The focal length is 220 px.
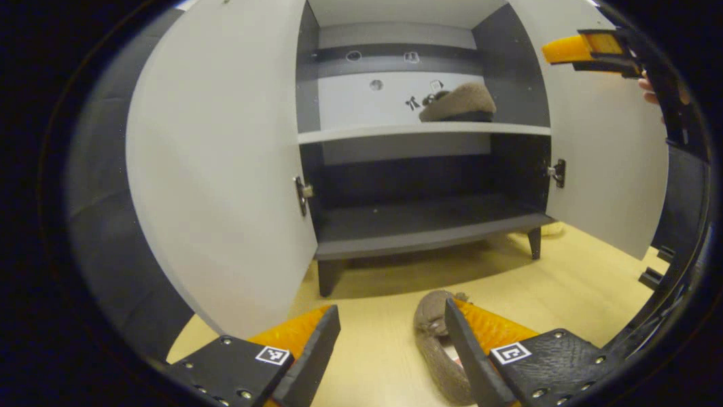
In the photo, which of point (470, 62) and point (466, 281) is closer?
point (466, 281)

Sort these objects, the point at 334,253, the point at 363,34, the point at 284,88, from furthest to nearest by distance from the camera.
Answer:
the point at 363,34 > the point at 334,253 > the point at 284,88

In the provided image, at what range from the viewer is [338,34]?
0.453 m

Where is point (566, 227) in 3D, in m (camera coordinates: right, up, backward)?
(0.633, -0.096, -0.449)

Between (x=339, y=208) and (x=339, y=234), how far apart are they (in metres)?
0.163

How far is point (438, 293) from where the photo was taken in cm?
30.3

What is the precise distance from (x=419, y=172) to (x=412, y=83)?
0.951 feet

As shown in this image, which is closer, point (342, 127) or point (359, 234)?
point (359, 234)

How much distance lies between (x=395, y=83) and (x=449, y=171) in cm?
31.8

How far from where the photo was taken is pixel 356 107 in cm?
53.0

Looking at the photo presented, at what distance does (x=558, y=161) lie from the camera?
0.908ft

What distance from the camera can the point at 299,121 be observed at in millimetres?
340

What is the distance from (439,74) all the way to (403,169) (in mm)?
341

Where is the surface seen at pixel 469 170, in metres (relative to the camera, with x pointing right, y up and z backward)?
(0.308, 0.105, -0.559)

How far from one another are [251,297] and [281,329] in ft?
0.327

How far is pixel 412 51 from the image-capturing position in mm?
468

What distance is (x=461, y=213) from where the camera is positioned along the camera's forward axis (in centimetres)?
43.1

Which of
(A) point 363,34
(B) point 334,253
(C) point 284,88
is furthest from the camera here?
(A) point 363,34

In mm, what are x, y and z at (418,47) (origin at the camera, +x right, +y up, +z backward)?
(151, 517, -461)

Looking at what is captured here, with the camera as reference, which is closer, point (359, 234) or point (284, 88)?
point (284, 88)

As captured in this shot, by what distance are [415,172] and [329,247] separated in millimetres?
337

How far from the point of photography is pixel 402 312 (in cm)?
33.5

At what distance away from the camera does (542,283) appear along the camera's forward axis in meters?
0.292
